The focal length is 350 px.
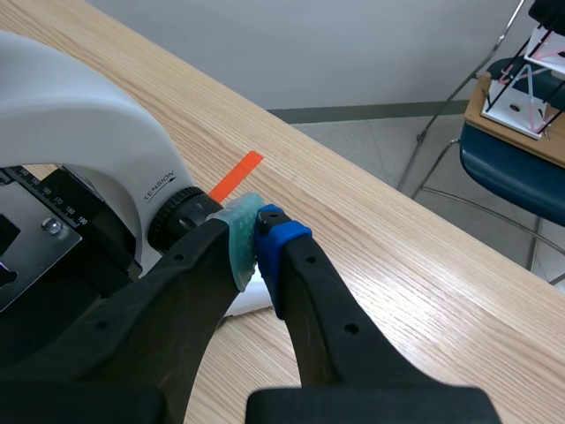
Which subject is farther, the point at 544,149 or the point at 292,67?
the point at 292,67

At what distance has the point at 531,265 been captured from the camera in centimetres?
123.4

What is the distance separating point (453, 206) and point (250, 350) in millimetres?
1192

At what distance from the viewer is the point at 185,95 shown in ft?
1.556

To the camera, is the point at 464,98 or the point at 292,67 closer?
the point at 292,67

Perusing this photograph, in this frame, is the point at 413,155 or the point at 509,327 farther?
the point at 413,155

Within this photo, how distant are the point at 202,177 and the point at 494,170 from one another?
0.745 metres

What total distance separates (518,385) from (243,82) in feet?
3.520

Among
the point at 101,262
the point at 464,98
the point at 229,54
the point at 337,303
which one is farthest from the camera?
the point at 464,98

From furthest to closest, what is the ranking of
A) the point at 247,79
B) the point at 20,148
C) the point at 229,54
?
the point at 247,79 → the point at 229,54 → the point at 20,148

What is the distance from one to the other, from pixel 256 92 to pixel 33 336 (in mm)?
1136

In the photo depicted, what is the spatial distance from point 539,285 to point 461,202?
1.015 m

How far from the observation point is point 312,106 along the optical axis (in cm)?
133.1

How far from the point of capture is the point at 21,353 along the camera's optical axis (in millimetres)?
155

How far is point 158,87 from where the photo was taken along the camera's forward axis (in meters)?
0.477

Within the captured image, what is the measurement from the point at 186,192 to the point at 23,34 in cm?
47.4

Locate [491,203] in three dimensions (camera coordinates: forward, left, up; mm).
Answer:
(1338, -793, 26)

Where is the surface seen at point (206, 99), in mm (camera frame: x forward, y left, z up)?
(474, 113, 152)

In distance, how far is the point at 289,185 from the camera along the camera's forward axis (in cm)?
42.5

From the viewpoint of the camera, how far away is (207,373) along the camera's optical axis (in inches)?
12.80

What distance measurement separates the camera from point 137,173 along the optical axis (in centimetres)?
19.7

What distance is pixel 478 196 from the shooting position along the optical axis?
1349 mm

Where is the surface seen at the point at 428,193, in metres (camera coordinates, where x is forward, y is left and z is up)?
(1.333, -0.543, 0.066)
